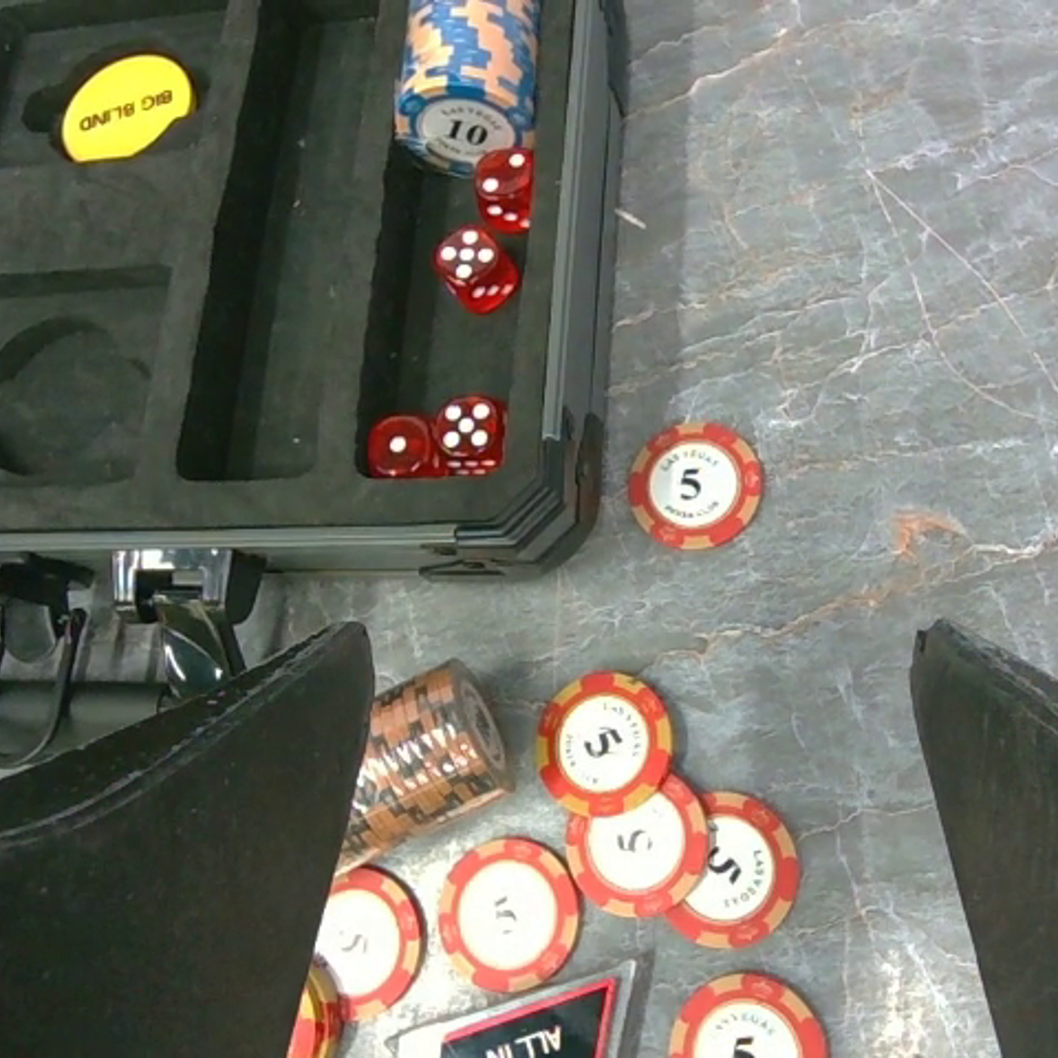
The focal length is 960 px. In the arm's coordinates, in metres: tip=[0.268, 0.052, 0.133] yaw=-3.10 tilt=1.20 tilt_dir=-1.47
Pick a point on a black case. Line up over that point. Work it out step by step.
Black case: pixel (190, 292)
Spot straight below the gripper: (720, 725)
Offset right in the image ≈ -0.143 m
Offset up in the image ≈ 0.119 m
Image right, in the arm's axes = (cos(yaw), sin(yaw)) = (cos(-3.10), sin(-3.10)) = (-0.999, -0.042)
Image up, in the arm's axes = (-sin(yaw), cos(yaw)) = (0.042, -0.999)
Move = offset right × image right + offset up × image up = -0.143 × (-0.999, -0.042) + 0.119 × (0.042, -0.999) = (0.148, -0.113) m
Target = tip + move = (0.268, 0.052) + (0.148, -0.113) = (0.416, -0.061) m
Distance to move = √(0.148² + (-0.113)²) = 0.186 m
Already lined up (within 0.02 m)? 0.186 ≥ 0.02, so no
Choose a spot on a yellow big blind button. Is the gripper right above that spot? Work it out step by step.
Yellow big blind button: pixel (131, 100)
Spot straight below the gripper: (720, 725)
Offset right in the image ≈ -0.191 m
Offset up in the image ≈ 0.209 m
Image right, in the arm's axes = (cos(yaw), sin(yaw)) = (cos(-3.10), sin(-3.10)) = (-0.999, -0.042)
Image up, in the arm's axes = (-sin(yaw), cos(yaw)) = (0.042, -0.999)
Move = offset right × image right + offset up × image up = -0.191 × (-0.999, -0.042) + 0.209 × (0.042, -0.999) = (0.200, -0.201) m
Target = tip + move = (0.268, 0.052) + (0.200, -0.201) = (0.468, -0.149) m
Distance to move = √(0.200² + (-0.201)²) = 0.284 m
Lined up (within 0.02 m)? 0.284 ≥ 0.02, so no
